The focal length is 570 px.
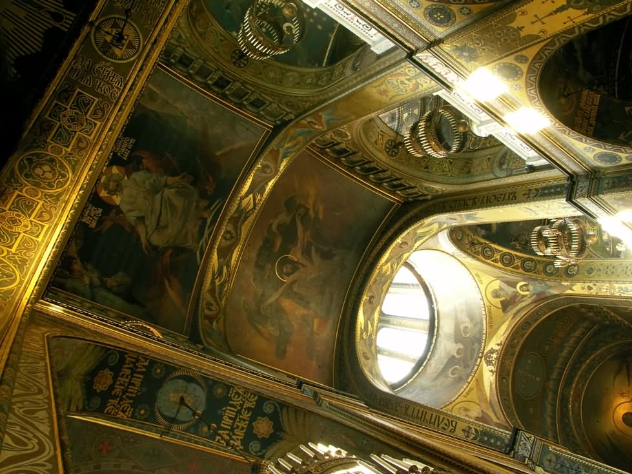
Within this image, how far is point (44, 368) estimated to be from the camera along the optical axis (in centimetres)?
350

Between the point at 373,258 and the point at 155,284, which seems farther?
the point at 373,258

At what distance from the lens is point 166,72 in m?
7.73

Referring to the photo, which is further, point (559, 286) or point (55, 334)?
point (559, 286)

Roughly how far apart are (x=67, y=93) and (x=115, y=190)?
3494 mm

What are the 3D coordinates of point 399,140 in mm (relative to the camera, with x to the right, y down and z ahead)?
(1364, -1568, 9195)

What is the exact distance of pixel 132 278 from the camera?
27.0 feet

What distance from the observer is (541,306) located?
10.5m

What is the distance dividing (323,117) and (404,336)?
591cm

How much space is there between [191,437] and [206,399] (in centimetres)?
40

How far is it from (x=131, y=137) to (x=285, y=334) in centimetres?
410

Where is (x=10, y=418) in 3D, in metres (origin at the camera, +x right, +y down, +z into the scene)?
(-1.34, 0.80, 2.48)

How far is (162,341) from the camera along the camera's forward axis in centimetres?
601

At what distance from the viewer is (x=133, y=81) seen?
483 centimetres

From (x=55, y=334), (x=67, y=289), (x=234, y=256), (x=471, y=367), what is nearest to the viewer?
(x=55, y=334)

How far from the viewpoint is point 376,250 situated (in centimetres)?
1017

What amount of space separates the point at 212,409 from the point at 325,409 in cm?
164

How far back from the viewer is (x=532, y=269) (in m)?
10.3

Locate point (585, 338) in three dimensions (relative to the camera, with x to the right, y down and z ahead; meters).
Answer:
(5.20, 1.95, 10.94)

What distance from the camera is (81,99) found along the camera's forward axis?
4.67 metres

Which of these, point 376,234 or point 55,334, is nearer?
point 55,334

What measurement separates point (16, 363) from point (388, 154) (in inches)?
272

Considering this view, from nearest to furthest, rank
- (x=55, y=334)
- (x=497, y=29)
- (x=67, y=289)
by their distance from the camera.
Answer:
(x=55, y=334)
(x=497, y=29)
(x=67, y=289)
